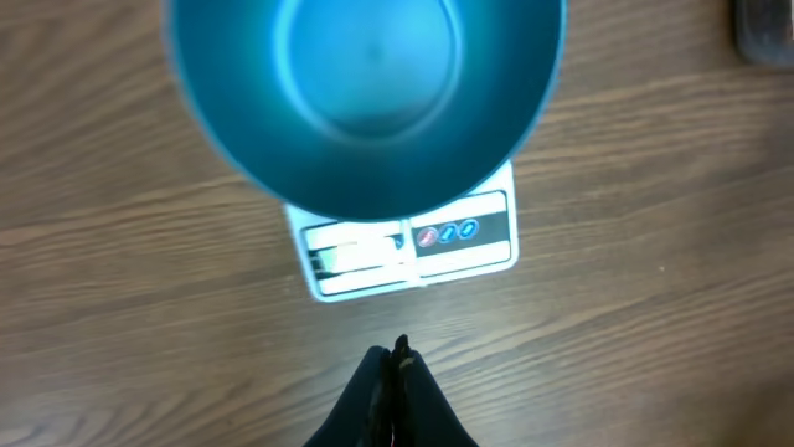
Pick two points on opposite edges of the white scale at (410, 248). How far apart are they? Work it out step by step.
True size ≈ 15.1 cm
Edges: (301, 256), (515, 214)
Size in pixels = √((515 − 301)² + (256 − 214)²) = 218 px
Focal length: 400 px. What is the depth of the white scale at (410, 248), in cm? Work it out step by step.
Distance = focal length × true size ÷ size in pixels = 400 × 15.1 ÷ 218 = 27.7 cm
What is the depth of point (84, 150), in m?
0.28
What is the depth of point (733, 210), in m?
0.30
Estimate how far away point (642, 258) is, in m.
0.31
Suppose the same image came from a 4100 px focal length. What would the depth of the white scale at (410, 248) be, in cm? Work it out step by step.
Distance = focal length × true size ÷ size in pixels = 4100 × 15.1 ÷ 218 = 284.0 cm
